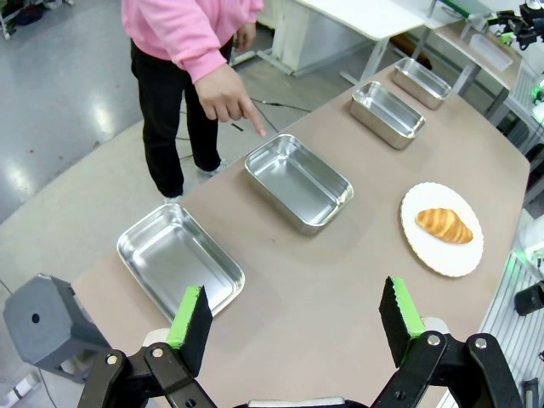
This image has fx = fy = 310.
1. Depth of the point at column 142, row 172 from the viewer in metres? Format: JSON
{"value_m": 1.630}
2. the depth at the point at column 167, row 116 in metres? Format: JSON
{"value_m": 1.012}
3. what is distance of the point at column 87, row 175 to the camera
Answer in metres. Format: JSON
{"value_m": 1.566}
4. From the camera's point of view, is the point at column 236, row 202 or the point at column 110, row 323 farther away? Format: JSON
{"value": "point at column 236, row 202"}
5. How far away does the point at column 331, row 178 sit from the point where this was shot in metres? Format: JSON
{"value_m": 0.572}
6. Give the 3D distance separating the point at column 331, row 178 and the point at column 317, row 196. Answer in metres. Format: JSON
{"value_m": 0.046}
7. Need depth of the point at column 317, row 196 from the camera. Answer in metres. Format: JSON
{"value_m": 0.591}
